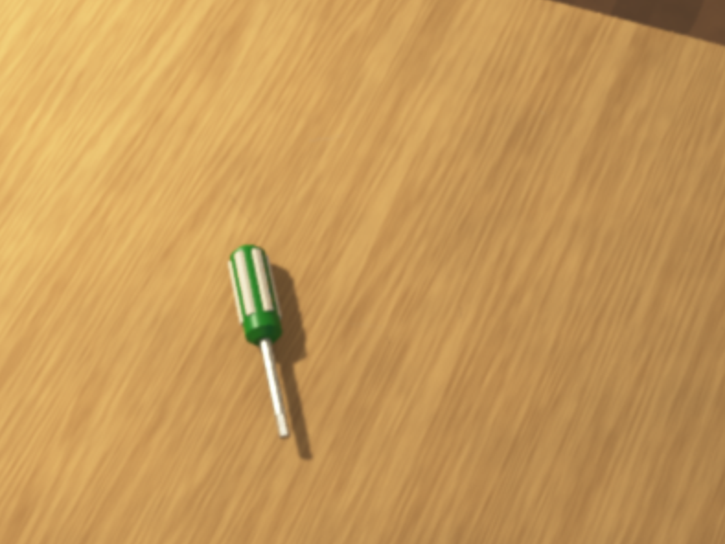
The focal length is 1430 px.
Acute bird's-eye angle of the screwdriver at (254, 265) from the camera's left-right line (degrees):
78
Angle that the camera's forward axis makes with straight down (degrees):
32
